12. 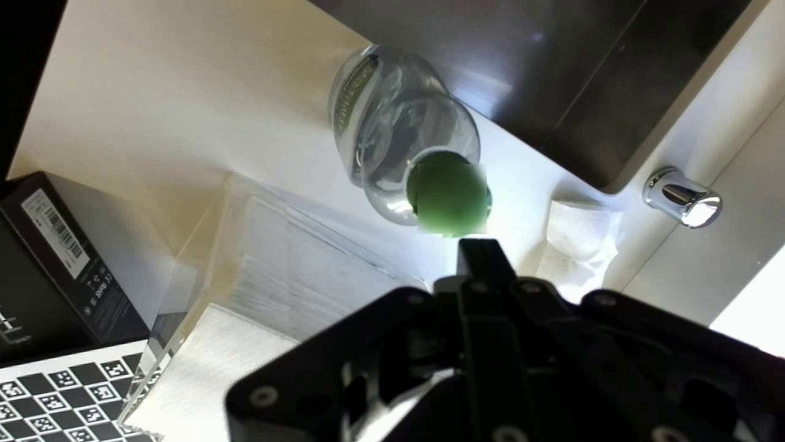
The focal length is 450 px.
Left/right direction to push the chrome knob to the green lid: left.
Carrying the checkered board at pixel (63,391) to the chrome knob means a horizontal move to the right in the frame.
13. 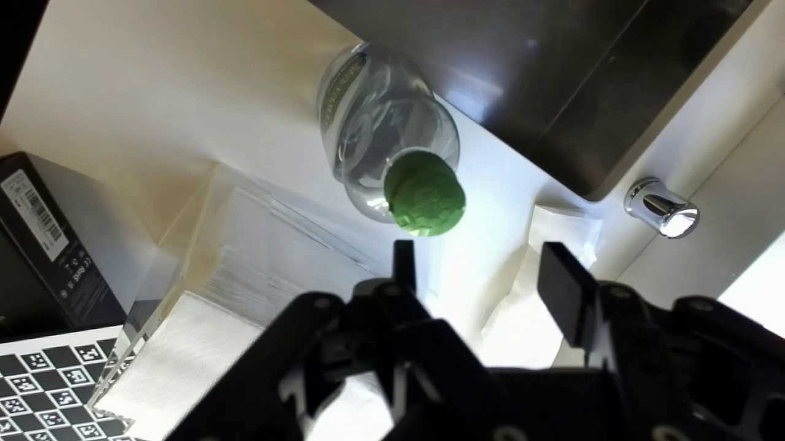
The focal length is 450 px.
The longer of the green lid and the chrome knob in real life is the chrome knob.
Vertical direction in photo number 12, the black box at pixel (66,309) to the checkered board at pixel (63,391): down.
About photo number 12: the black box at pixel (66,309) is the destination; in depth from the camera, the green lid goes farther
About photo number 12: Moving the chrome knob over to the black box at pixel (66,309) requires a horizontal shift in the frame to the left.
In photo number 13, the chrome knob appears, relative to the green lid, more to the right.
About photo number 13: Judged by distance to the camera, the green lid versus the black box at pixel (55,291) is closer.
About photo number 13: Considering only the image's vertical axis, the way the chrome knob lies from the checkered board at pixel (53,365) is up.
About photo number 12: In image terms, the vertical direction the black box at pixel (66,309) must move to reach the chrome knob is up.
